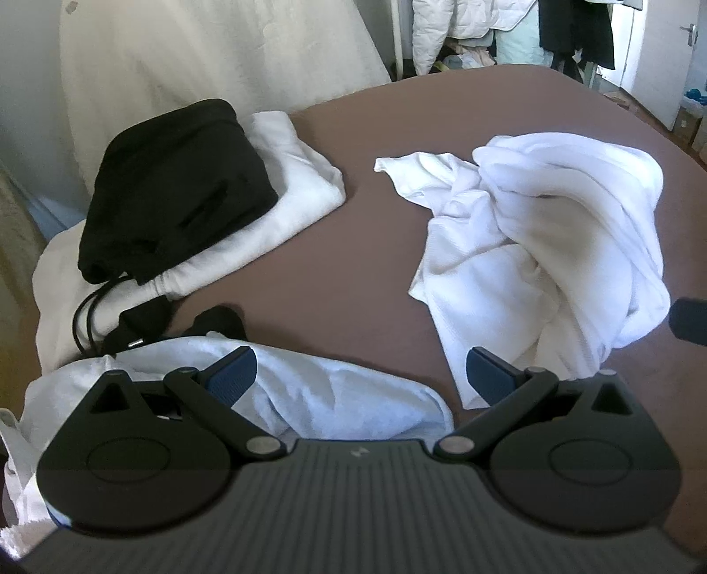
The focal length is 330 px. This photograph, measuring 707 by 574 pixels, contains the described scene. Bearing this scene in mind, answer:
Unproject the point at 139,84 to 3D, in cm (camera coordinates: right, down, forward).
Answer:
(-46.6, -43.8, 48.8)

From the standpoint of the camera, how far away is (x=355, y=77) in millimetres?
714

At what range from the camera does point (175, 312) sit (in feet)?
1.239

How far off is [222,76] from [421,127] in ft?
1.420

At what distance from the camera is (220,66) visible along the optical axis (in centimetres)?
53.6

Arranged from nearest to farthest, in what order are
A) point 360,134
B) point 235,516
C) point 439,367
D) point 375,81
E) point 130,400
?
point 235,516
point 130,400
point 439,367
point 360,134
point 375,81

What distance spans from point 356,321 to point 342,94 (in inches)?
25.42

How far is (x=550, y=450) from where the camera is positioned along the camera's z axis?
5.4 centimetres

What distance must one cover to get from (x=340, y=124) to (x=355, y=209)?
250 millimetres

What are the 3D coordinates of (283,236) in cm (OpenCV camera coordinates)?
(-9.1, -6.6, 40.2)

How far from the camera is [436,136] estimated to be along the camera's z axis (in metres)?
0.521

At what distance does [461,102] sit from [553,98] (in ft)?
0.927

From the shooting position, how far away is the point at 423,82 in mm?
672

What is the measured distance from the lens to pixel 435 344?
33.0cm

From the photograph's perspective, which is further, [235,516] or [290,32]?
[290,32]

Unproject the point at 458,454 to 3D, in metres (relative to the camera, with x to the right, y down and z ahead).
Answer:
(0.021, 0.034, 0.060)

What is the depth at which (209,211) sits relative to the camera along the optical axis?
0.356 m

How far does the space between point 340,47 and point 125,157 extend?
1.830 feet

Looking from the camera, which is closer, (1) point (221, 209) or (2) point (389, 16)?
(1) point (221, 209)

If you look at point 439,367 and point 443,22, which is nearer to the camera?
point 439,367

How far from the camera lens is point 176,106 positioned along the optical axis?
55.5 centimetres

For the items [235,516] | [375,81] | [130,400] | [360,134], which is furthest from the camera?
[375,81]

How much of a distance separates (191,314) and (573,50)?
59.84 inches
